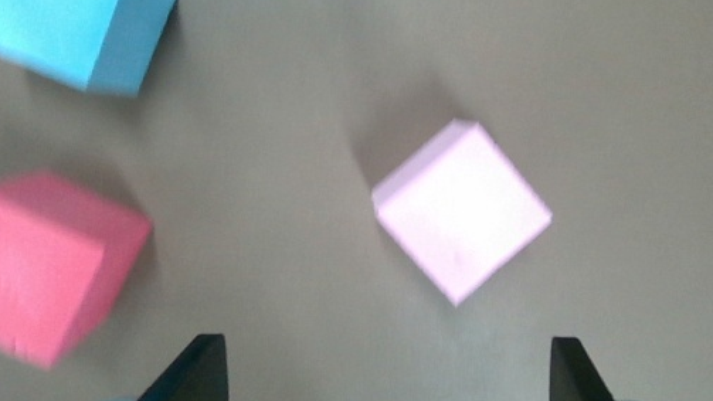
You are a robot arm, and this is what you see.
**To retreat from the loose blue block at (63, 13), should a gripper at the image's centre head left or right in the picture?**
right

**Going to the loose red block at (46, 264) and then back again, does the gripper move leftward first, in the camera's view?**
yes

**Which of the loose blue block at (63, 13) or the loose red block at (46, 264) has the larger y coordinate if y increases upward in the image?**
the loose blue block

